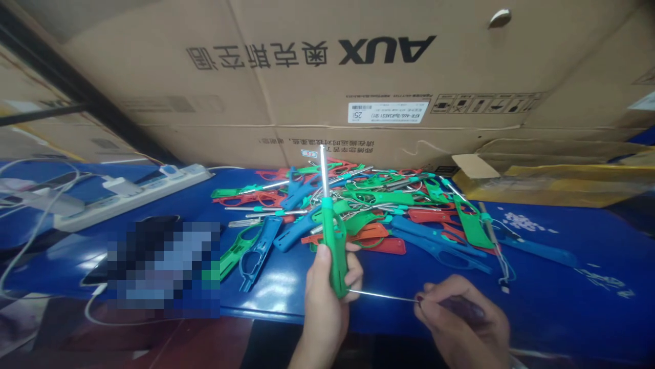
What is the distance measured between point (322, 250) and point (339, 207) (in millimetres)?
148

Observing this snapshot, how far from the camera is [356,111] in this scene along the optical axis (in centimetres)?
32.4

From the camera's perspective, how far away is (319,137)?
39.0cm

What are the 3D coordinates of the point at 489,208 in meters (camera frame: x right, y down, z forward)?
(0.349, 0.072, 0.367)

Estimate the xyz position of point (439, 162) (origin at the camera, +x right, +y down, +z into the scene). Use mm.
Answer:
(272, -76, 420)

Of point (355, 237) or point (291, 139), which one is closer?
point (355, 237)

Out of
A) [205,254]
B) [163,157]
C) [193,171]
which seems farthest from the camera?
[163,157]

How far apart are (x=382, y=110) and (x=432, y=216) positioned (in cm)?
29.3

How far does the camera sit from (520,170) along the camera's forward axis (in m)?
0.289

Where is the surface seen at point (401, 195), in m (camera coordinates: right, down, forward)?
(0.143, 0.030, 0.343)

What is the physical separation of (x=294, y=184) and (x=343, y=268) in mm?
247

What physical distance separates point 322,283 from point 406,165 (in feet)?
1.296

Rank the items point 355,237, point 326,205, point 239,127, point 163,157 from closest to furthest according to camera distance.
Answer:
point 326,205, point 355,237, point 239,127, point 163,157

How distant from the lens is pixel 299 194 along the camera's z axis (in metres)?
0.356

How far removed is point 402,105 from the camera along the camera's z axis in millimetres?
307

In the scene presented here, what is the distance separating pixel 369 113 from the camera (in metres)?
0.324

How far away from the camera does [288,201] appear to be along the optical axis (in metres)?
0.343

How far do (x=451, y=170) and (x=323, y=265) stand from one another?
459 mm

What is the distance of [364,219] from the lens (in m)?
0.320

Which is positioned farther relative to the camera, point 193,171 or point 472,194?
point 193,171

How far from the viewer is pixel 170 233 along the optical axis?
28.9 cm

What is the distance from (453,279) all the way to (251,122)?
0.488 metres

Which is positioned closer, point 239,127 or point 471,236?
point 471,236
